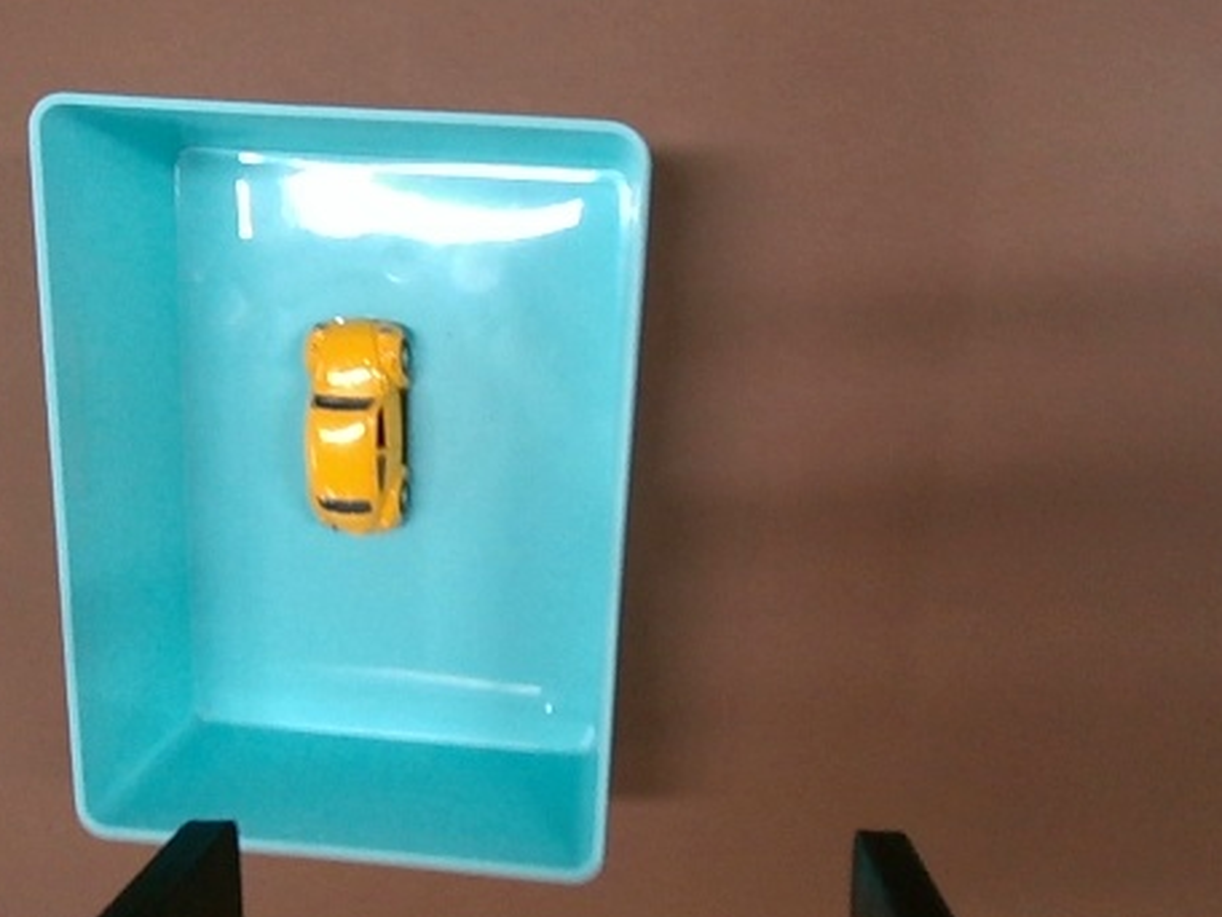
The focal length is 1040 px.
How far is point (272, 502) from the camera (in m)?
0.54
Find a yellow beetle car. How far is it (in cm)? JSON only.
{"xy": [357, 357], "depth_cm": 48.5}
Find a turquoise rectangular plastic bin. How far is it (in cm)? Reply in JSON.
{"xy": [381, 698], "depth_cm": 55.7}
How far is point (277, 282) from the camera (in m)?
0.51
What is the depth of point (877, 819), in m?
0.56
